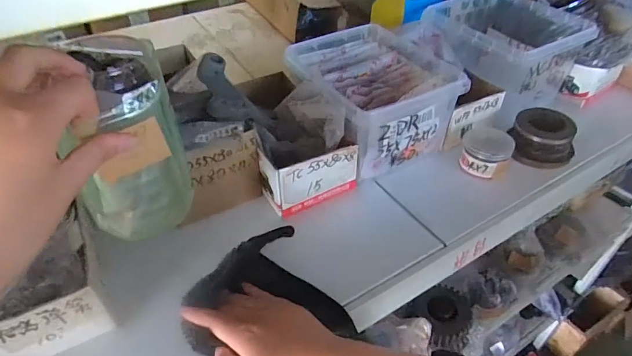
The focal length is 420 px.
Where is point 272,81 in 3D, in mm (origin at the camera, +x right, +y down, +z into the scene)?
(-60, -135, 583)

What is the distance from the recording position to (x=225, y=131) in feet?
1.35

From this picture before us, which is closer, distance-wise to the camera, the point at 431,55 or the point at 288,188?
the point at 288,188

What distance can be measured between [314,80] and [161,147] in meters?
0.23

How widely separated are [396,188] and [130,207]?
305mm

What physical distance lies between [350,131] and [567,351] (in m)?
1.34

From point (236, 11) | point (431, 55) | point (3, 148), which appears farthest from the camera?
point (236, 11)

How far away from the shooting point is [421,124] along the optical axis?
50.3cm

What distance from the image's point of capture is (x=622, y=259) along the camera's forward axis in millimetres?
1324

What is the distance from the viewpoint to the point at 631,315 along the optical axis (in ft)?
5.03

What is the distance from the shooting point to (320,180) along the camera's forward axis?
48.0cm

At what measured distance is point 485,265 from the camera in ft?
2.53

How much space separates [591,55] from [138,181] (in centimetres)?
63.7

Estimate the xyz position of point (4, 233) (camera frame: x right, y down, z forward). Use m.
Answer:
(-0.148, 0.026, 0.199)

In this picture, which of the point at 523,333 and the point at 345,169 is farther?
the point at 523,333

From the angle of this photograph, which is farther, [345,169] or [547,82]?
[547,82]

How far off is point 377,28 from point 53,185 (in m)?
0.49

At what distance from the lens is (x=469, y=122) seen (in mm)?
557

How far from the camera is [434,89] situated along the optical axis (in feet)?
1.59

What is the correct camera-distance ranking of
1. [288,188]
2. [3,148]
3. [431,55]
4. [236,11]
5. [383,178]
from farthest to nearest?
[236,11] > [431,55] > [383,178] > [288,188] > [3,148]

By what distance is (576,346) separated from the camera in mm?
1336

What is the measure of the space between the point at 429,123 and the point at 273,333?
1.001 feet

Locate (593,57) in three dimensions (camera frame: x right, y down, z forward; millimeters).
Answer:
(405, -176, 609)
